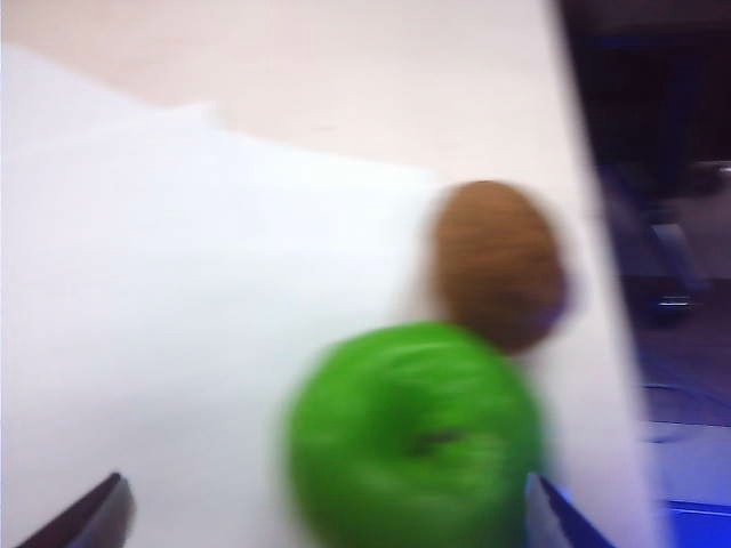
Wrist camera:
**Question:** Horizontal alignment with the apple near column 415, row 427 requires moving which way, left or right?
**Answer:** right

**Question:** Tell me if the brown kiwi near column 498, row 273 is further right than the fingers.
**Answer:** yes

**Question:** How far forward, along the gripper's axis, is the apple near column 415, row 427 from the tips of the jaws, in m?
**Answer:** 0.034 m

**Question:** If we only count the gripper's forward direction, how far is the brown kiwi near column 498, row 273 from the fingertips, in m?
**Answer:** 0.082 m

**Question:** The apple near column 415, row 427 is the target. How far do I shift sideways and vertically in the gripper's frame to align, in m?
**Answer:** right: 0.019 m, down: 0.020 m

